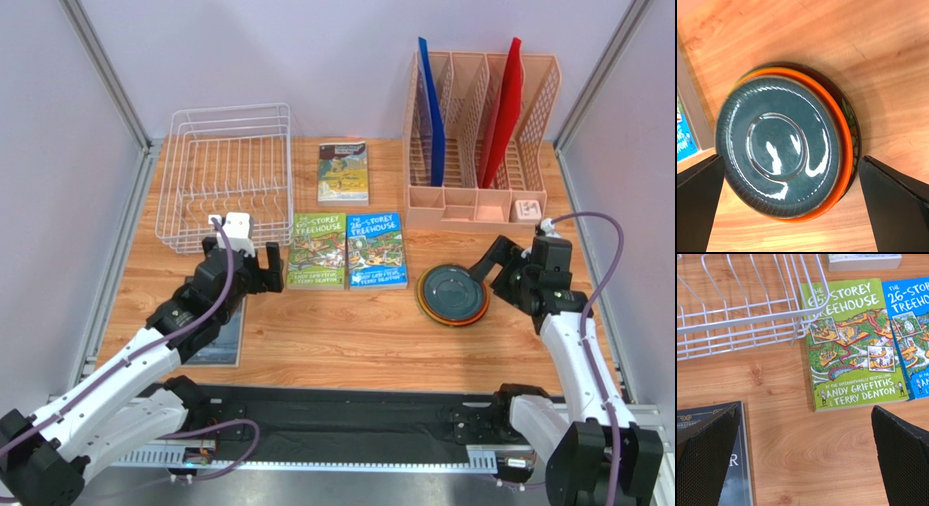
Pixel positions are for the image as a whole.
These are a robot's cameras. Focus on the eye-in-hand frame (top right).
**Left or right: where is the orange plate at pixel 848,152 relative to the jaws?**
Right, as far as I can tell.

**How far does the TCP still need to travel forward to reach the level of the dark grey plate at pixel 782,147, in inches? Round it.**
Close to 2 inches.

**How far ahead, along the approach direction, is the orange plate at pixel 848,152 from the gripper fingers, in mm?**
I'd say 33 millimetres.

